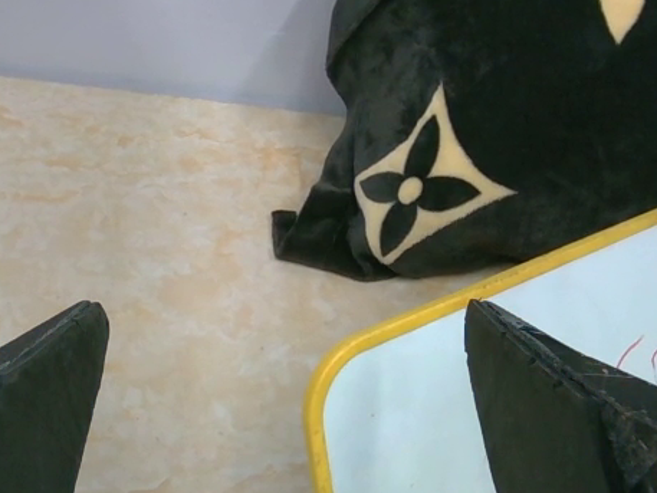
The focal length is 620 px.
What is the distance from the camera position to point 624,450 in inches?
3.27

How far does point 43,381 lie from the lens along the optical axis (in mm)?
106

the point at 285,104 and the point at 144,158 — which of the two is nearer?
the point at 144,158

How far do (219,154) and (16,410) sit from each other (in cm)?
57.1

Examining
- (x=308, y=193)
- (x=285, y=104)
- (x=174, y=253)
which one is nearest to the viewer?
(x=174, y=253)

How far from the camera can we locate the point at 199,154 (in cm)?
64.2

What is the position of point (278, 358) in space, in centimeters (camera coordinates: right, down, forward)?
(-4.1, 9.0, 50.0)

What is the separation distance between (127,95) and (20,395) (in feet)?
2.104

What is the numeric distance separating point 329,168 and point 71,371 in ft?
1.647

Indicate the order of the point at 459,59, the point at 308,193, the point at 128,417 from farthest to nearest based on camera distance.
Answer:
the point at 308,193
the point at 459,59
the point at 128,417

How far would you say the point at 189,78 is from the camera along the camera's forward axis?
69.4 cm

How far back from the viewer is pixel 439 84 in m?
0.512

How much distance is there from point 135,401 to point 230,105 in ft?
1.260

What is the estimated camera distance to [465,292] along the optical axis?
244 millimetres

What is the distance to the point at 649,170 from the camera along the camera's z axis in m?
0.539

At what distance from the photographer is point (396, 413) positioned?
9.13 inches

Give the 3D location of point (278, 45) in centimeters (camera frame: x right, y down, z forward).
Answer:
(-5.7, -22.3, 68.2)

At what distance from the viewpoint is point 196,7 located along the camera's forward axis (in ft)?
2.098

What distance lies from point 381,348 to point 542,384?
0.383 ft

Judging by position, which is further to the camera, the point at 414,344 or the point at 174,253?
the point at 174,253

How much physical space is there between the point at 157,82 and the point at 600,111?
45.8cm

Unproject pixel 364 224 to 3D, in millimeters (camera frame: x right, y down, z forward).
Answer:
(31, -19, 555)

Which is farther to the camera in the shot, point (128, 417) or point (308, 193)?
point (308, 193)
